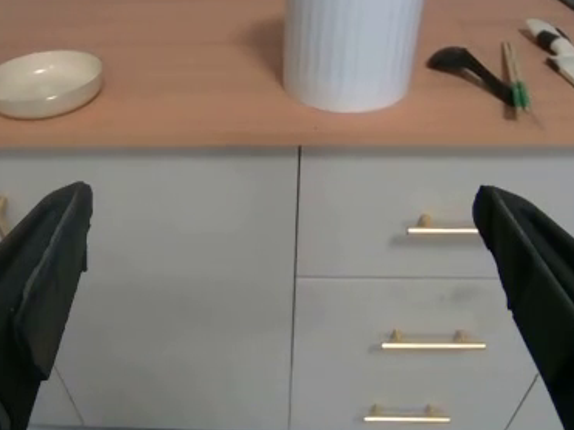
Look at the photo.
Depth reading at the holder seen at (356, 19)? [centimetres] Use a full sentence. The camera is separated from the holder seen at (356, 19) by 43.3 centimetres.
Pick the nearer of the spot at pixel (87, 339) and the spot at pixel (463, 401). Use a full sentence. Weighing the spot at pixel (87, 339) against the spot at pixel (463, 401) for camera distance, the nearer is the spot at pixel (87, 339).
what is distance of the spot at pixel (492, 175) to the camera
[centimetres] Use a full sentence. Measured from the camera, the spot at pixel (492, 175) is 52.4 centimetres away.
Measure how far the holder seen at (356, 19) and the spot at pixel (492, 175) are from each other. [centimetres] Use a full sentence. The vector from the holder seen at (356, 19) to the spot at pixel (492, 175) has a length of 21.4 centimetres.
Of the spot at pixel (407, 34) and the spot at pixel (45, 416), which has the smaller depth? Use a full sentence. Between the spot at pixel (407, 34) and the spot at pixel (45, 416), the one closer to the camera is the spot at pixel (407, 34).
